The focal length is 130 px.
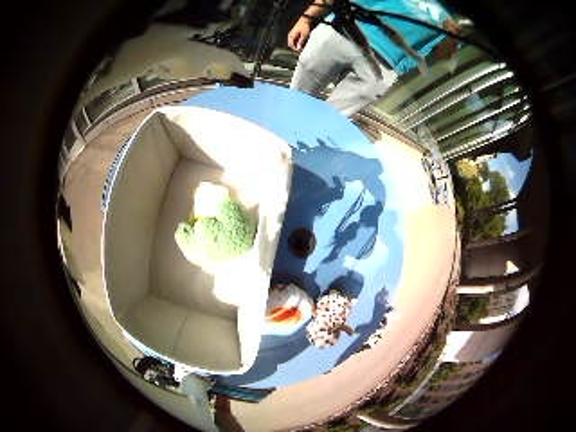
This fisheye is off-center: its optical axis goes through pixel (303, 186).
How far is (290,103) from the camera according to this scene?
0.401 metres

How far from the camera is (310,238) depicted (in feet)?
1.079

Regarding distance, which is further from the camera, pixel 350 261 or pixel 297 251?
pixel 350 261

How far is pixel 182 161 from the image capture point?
0.762 feet

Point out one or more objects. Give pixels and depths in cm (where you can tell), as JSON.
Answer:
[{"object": "white open container", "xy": [144, 224]}, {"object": "blue tabletop", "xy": [346, 135], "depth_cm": 47.7}]

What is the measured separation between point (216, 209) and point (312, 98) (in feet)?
1.697

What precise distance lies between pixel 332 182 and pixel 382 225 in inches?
10.70

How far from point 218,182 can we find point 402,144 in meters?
3.654

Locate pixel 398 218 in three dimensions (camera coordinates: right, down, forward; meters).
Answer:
(0.436, 0.086, 0.527)

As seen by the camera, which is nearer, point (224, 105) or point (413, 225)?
point (224, 105)

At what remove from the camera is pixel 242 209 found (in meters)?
0.207

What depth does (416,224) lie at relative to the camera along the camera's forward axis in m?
2.157

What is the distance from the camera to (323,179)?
38.8cm

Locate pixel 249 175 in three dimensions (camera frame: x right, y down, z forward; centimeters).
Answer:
(-11.0, -5.0, 27.1)

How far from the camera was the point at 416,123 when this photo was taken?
2009 millimetres

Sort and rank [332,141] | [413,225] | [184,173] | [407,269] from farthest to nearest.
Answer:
[413,225]
[407,269]
[332,141]
[184,173]

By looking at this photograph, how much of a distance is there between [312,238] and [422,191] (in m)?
3.673

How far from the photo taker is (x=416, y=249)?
202.8 cm
